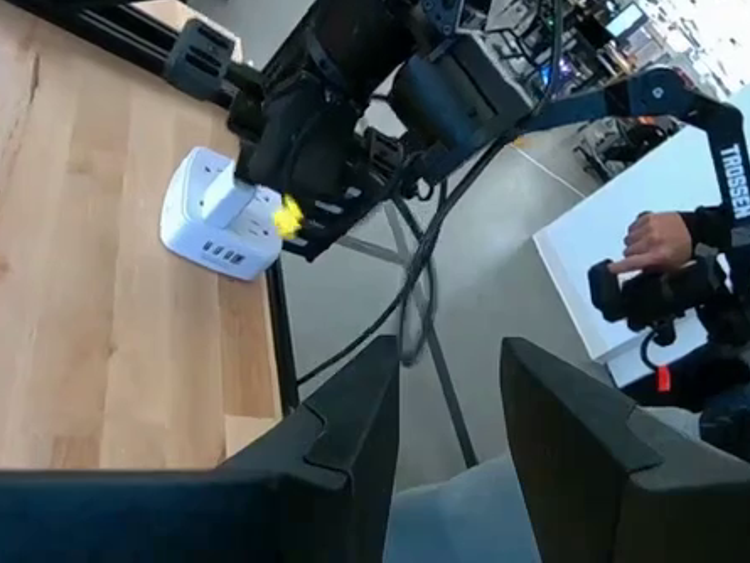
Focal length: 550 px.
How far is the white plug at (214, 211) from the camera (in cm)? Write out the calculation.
Actual size ≈ 10.8 cm
Opposite edges: (169, 189), (281, 245)
Size in pixels = √((281 - 169)² + (245 - 189)²) = 125 px
Distance = focal length · actual size / size in pixels = 550 · 10.8 / 125 = 47.5 cm
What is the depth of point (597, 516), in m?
0.066
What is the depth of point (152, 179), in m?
0.502
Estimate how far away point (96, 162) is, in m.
0.467
